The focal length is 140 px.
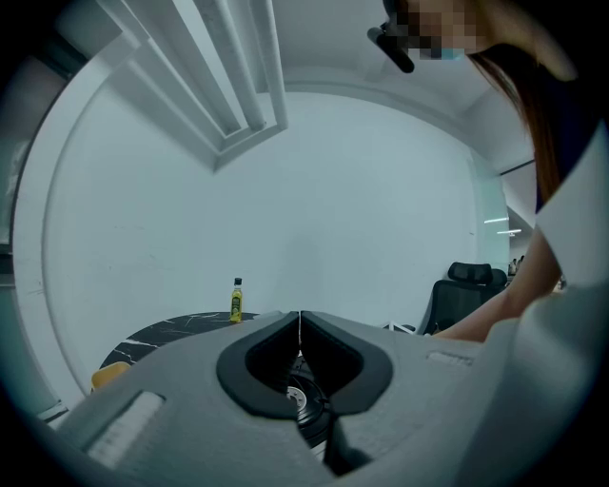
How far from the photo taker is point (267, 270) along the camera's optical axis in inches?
36.80

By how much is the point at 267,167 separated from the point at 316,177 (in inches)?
14.20

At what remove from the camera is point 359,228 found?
0.93 metres

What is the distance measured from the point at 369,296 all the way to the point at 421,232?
0.62 m

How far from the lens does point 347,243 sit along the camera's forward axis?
0.93m

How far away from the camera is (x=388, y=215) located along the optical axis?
3.034 feet

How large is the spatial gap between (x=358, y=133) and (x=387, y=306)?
1.36m

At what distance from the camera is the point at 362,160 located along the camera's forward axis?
0.94 meters

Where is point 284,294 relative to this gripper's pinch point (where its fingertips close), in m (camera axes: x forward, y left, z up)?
(0.814, 0.132, -0.295)

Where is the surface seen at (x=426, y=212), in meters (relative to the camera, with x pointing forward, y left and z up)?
(0.918, -0.970, 0.235)

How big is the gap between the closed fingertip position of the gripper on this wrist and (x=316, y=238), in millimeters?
830

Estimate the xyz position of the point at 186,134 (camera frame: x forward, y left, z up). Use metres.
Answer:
(0.622, 0.730, 0.677)

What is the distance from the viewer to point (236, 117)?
89.4 centimetres

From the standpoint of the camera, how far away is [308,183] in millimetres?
948

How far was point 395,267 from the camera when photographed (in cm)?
91.0

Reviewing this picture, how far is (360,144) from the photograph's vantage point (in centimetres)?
95.1

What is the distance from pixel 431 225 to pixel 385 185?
1.633ft

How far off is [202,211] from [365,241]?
3.941 ft

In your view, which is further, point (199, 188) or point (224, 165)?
point (224, 165)

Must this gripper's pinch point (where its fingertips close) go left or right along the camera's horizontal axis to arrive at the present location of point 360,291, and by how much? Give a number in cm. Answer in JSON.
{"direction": "right", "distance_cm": 37.6}

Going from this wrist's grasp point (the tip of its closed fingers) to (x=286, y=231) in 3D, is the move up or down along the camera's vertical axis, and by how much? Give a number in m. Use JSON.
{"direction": "up", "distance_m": 0.125}

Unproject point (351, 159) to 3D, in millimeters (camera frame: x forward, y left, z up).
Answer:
(947, -354, 615)

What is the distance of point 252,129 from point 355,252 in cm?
127.0
